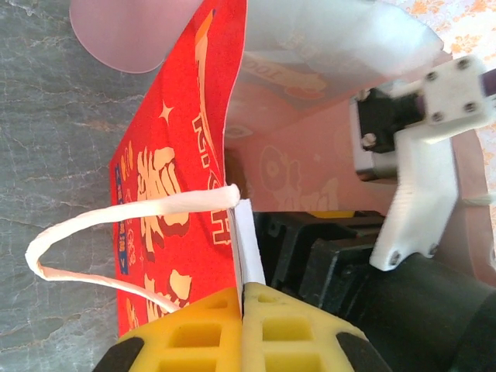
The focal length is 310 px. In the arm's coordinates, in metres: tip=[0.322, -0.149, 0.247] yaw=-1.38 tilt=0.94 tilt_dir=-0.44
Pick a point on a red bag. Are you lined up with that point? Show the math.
Red bag: pixel (178, 155)
Spot straight below the gripper: (168, 290)
Offset right in the picture ≈ -0.008 m (measured parallel to the ground, though from here the point appears right of the landing spot)
Offset up in the picture ≈ 0.058 m
Picture right, in the arm's axes = (cos(yaw), sin(yaw)) = (cos(-1.38), sin(-1.38)) = (0.190, -0.982)
Picture up, in the arm's axes = (-sin(yaw), cos(yaw)) = (0.982, 0.190)
Move = offset right × picture right + offset up × picture up = -0.008 × (0.190, -0.982) + 0.058 × (0.982, 0.190) = (0.055, 0.019) m
Target = tip + move = (0.322, -0.149) + (0.055, 0.019) = (0.377, -0.130) m
Length of the move = √(0.055² + 0.019²) = 0.058 m
Lined up (within 0.02 m)? 0.058 ≥ 0.02, so no
